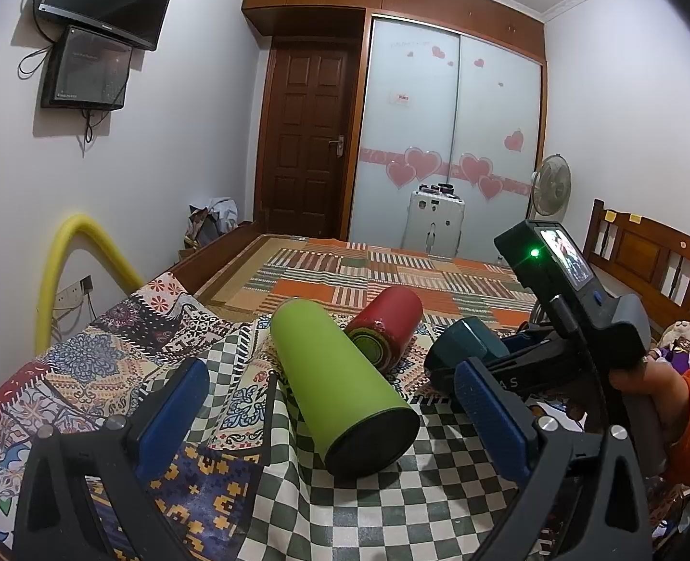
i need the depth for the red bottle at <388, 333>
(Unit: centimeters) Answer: The camera is 25.9 centimeters from the red bottle at <388, 333>.
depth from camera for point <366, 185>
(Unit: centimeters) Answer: Approximately 211.7 centimeters.
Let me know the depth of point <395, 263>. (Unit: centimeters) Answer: It's about 122.2 centimeters away.
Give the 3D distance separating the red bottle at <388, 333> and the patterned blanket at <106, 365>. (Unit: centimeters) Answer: About 36.0 centimeters.
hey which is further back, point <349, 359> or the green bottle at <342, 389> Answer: Point <349, 359> is the more distant one.
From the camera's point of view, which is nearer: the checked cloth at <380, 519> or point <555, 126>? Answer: the checked cloth at <380, 519>
